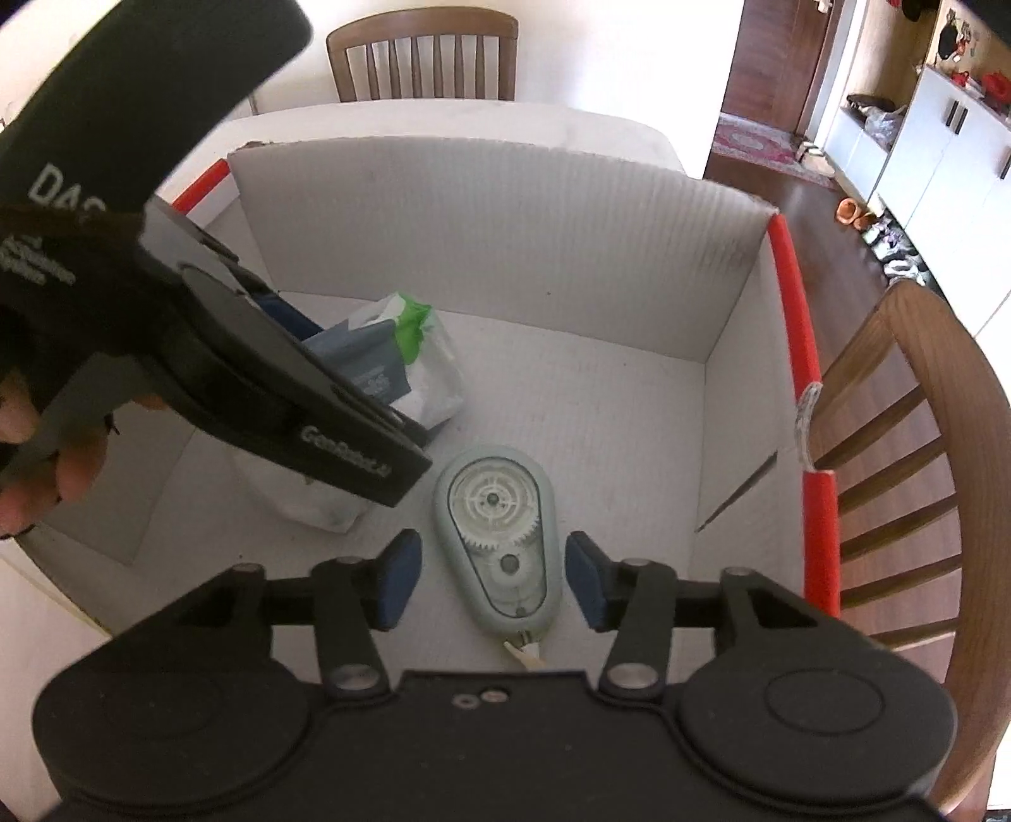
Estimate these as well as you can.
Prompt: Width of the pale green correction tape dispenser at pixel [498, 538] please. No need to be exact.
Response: The pale green correction tape dispenser at pixel [498, 538] has a width of 5 centimeters.

